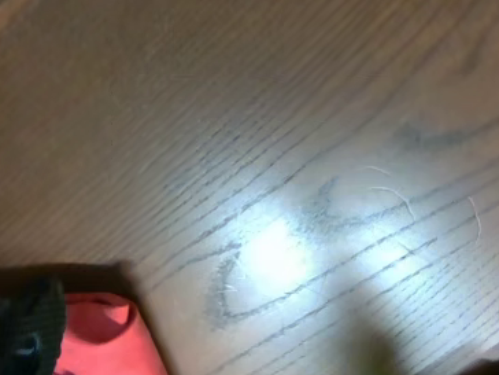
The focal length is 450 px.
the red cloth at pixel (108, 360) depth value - 27.1 cm.
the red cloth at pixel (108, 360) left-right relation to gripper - Left.
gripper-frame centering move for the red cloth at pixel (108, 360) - 10.6 cm to the left / 16.3 cm down.
